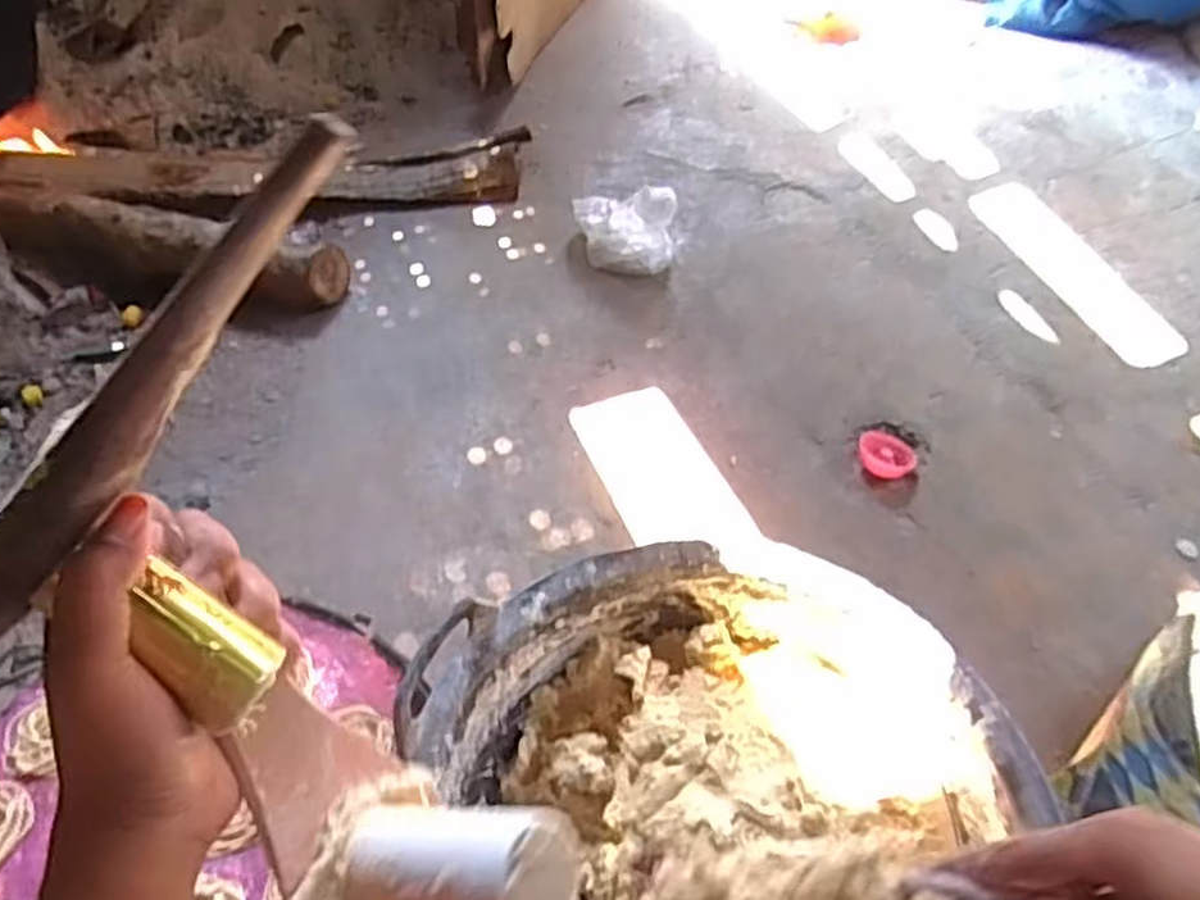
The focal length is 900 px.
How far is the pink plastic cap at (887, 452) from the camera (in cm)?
102.5
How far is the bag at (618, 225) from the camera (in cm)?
127.2
